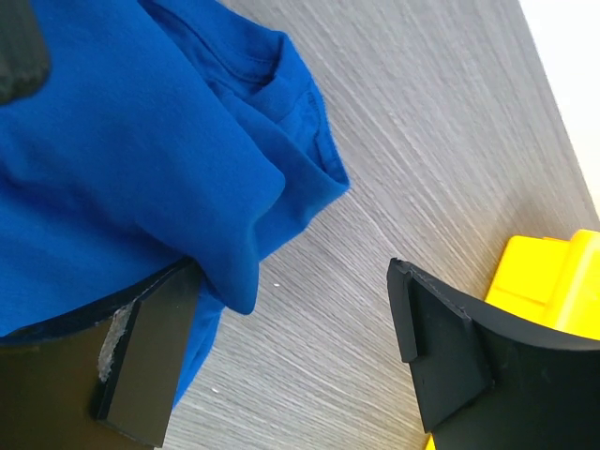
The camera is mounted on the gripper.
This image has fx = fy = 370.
Question: Would moving the gripper 4 centimetres in its pointing direction leave it still before the yellow bin at (x=547, y=278)? (yes/no)
Answer: yes

Question: How far left or right should I steer the arm to line up with the yellow bin at (x=547, y=278) in cm? Use signs: + is left.
Answer: -18.3

Question: Along the approach axis only, how far from the fingertips to the blue cloth at (x=173, y=138) in cm?
Answer: 1.4

Question: You're trying to reach the blue cloth at (x=173, y=138). Move left or right?
Answer: left

